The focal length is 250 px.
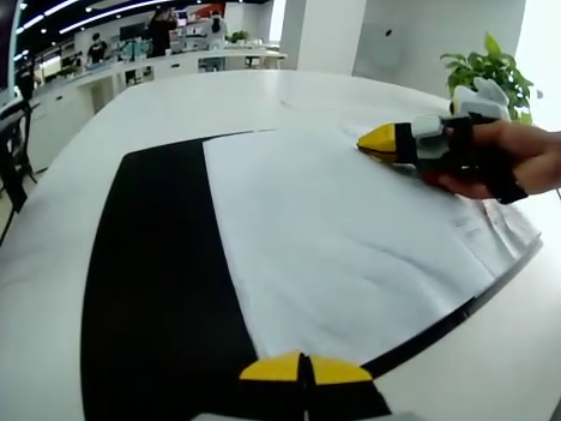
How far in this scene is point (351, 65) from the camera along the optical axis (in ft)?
8.637

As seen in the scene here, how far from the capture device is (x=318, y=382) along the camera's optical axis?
7.9cm

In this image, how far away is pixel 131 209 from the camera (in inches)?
7.93

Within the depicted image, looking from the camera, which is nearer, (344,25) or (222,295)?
(222,295)

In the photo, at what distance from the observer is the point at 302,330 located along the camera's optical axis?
0.410 ft

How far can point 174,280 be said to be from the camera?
0.486ft

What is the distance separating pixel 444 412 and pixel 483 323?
79 mm

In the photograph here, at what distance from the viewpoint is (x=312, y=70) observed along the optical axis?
254.8cm

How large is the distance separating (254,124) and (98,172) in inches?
9.15

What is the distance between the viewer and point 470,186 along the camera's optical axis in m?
0.206

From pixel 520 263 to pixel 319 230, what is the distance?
0.227m

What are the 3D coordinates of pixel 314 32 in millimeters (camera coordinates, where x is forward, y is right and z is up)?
(2242, 312, 1951)

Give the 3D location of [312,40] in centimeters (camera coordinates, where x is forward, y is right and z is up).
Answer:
(229.8, 29.2, 188.0)

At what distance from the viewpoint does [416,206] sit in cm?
21.4

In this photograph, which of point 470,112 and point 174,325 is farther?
point 470,112

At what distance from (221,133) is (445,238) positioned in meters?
0.299

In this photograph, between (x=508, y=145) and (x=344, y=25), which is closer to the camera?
(x=508, y=145)

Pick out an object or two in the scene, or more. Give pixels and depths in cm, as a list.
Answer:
- black cover (158, 300): 13.6 cm
- blank page (325, 227): 18.9 cm
